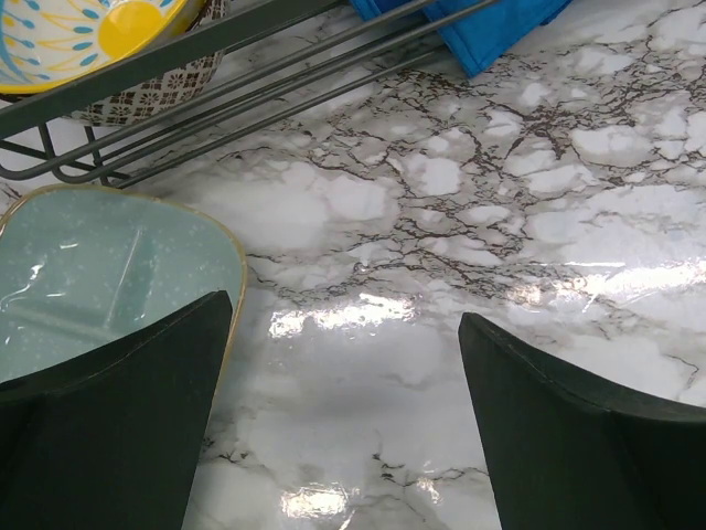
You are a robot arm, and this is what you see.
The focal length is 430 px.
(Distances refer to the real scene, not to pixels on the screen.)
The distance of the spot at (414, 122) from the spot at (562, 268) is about 10.9 cm.
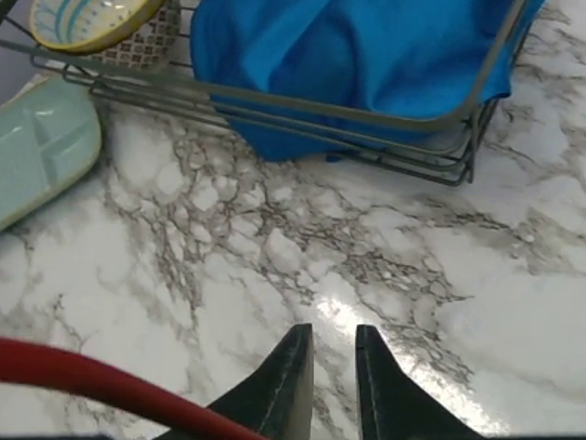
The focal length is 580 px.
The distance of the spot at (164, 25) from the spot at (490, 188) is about 28.5 cm.
